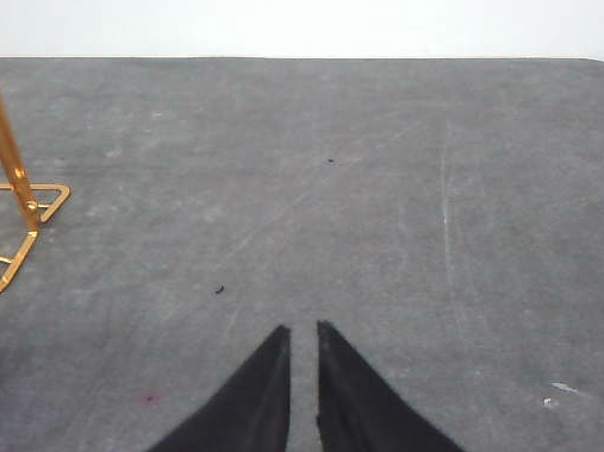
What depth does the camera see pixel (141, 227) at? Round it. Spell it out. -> thirty-six centimetres
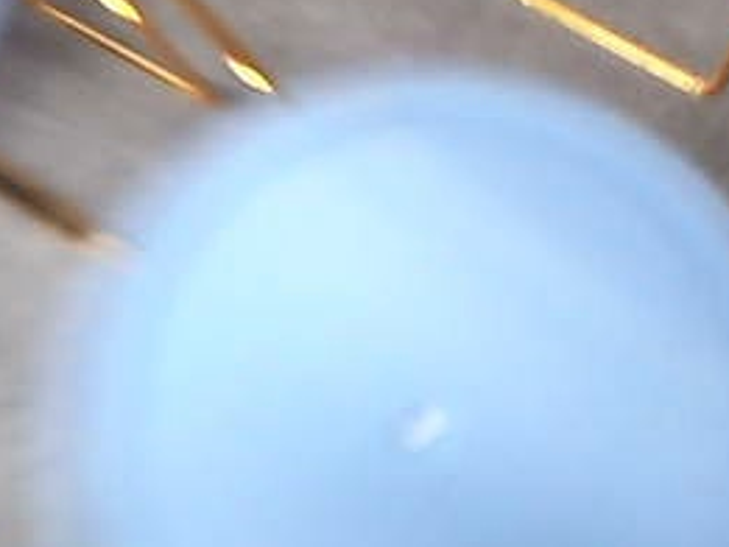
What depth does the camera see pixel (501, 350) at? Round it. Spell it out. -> eleven centimetres
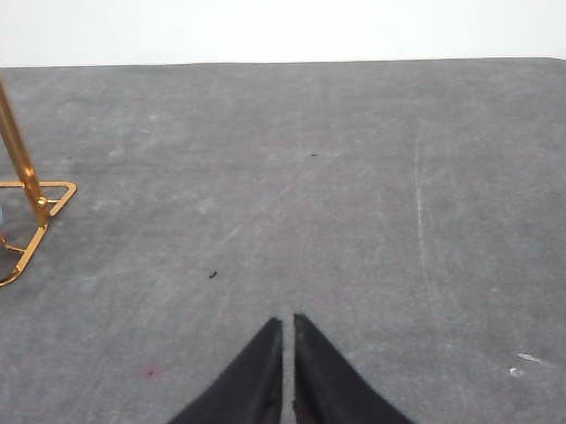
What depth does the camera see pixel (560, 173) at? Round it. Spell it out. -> forty-one centimetres
